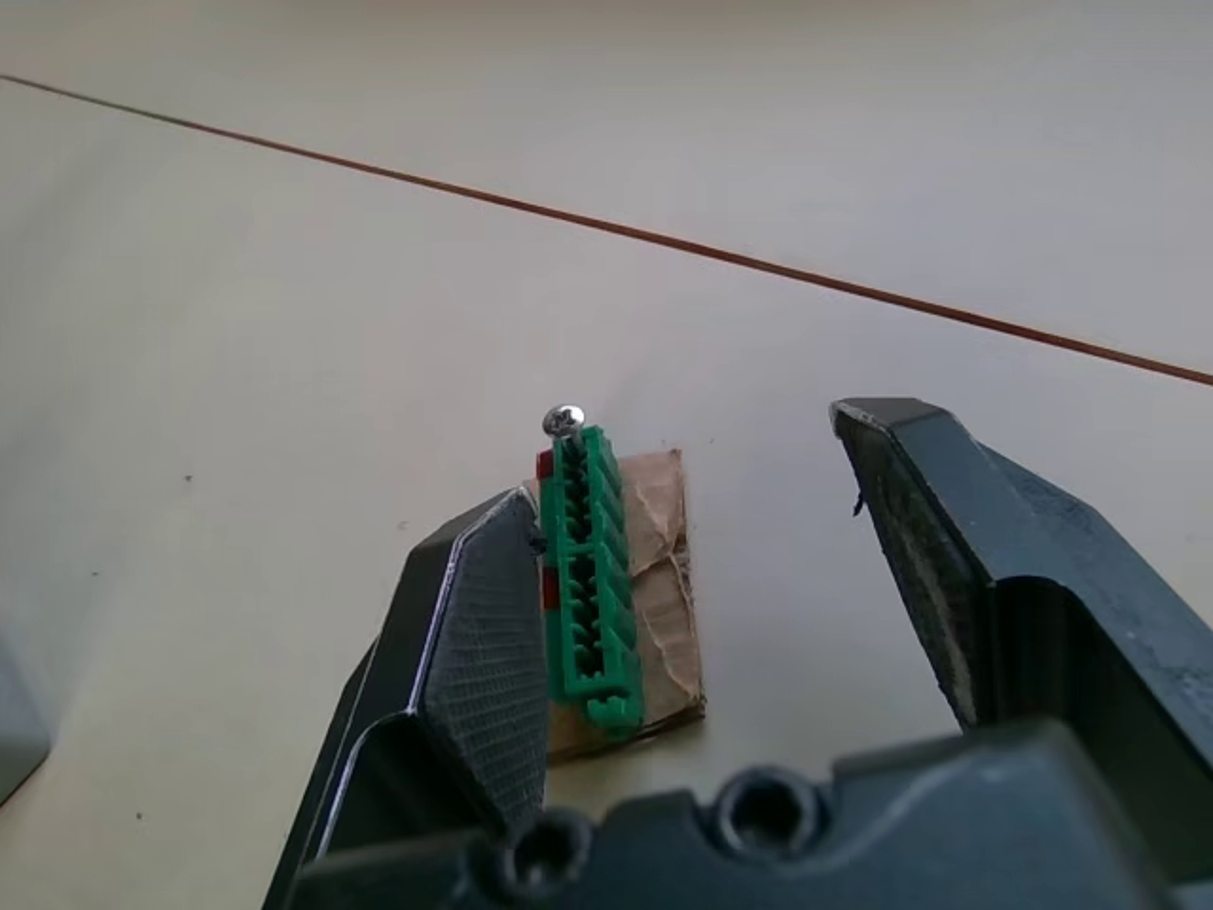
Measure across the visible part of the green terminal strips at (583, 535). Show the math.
True span ≈ 5.7 cm
Edges: (573, 407), (599, 727)
Span in pixels = √((599 − 573)² + (727 − 407)²) = 321 px
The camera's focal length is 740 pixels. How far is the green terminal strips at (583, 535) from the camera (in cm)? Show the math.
Distance = focal length × true span ÷ span in pixels = 740 × 5.7 ÷ 321 = 13.1 cm
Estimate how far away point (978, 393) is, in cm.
13.6
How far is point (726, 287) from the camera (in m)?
0.167
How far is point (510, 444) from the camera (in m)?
0.157
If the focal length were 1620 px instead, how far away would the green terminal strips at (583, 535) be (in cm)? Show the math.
Distance = focal length × true span ÷ span in pixels = 1620 × 5.7 ÷ 321 = 28.8 cm
